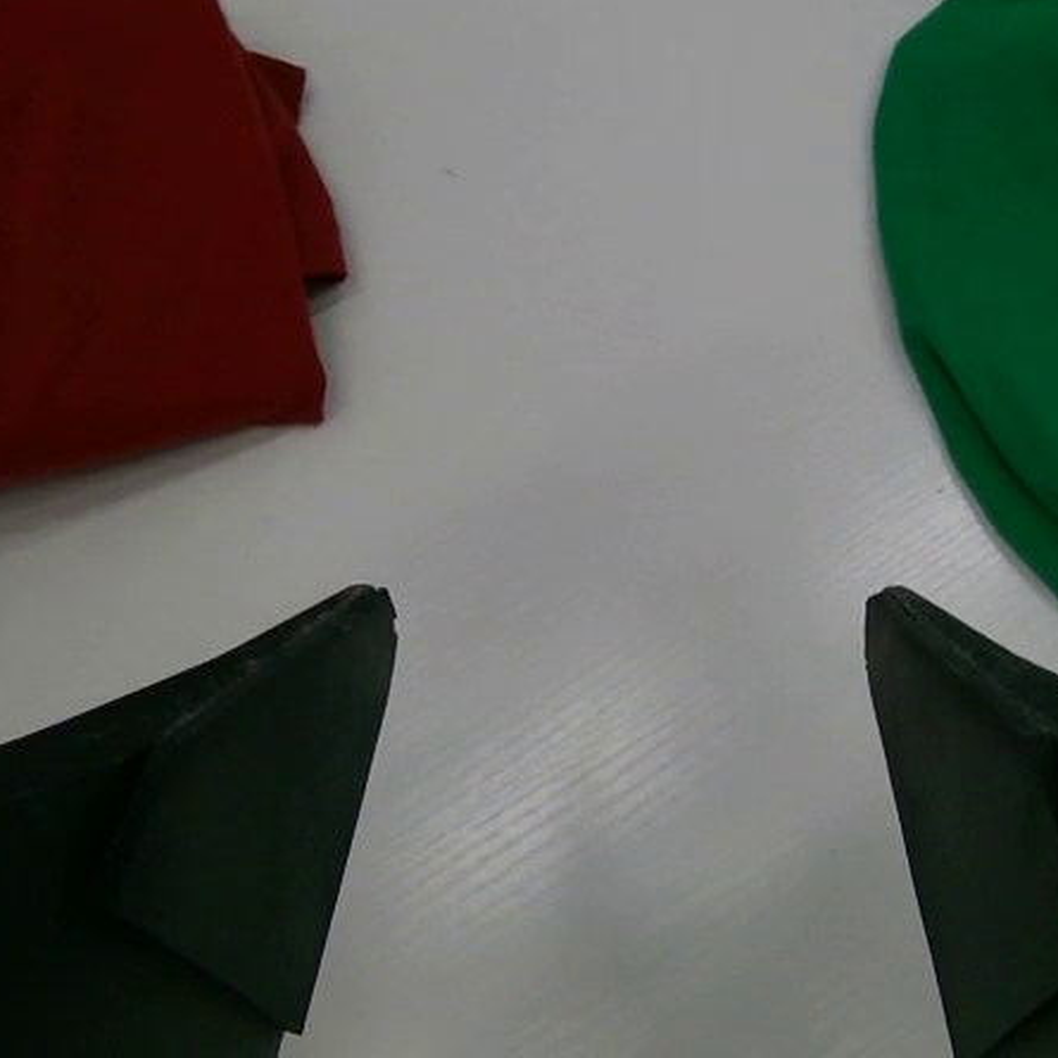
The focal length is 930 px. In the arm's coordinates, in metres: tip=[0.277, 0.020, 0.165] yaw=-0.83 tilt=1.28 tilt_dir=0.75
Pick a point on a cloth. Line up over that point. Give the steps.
Cloth: at (120, 231)
Spot straight below the gripper: (670, 740)
Gap right in the picture ~ -0.178 m
Gap up in the picture ~ 0.158 m
Picture right, in the arm's axes = (cos(yaw), sin(yaw)) = (cos(-0.83), sin(-0.83)) = (0.675, -0.738)
Picture up, in the arm's axes = (-sin(yaw), cos(yaw)) = (0.738, 0.675)
Move = gap right * picture right + gap up * picture up = -0.178 * (0.675, -0.738) + 0.158 * (0.738, 0.675) = (-0.004, 0.238) m
New position = tip + move = (0.277, 0.020) + (-0.004, 0.238) = (0.273, 0.258) m
Length of the move = sqrt((-0.004)**2 + 0.238**2) = 0.238 m
Already lined up (within 0.02 m)? 0.238 >= 0.02, so no
